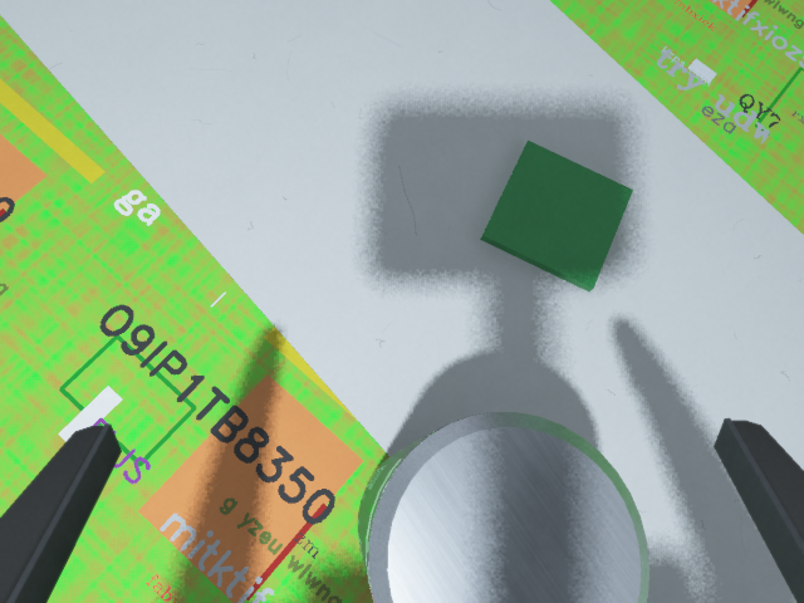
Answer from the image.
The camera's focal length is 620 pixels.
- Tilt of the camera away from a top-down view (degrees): 17
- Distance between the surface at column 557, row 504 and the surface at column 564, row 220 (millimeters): 178
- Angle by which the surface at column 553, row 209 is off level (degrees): 0
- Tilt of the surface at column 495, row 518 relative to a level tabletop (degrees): 0
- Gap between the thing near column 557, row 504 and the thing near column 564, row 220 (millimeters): 90
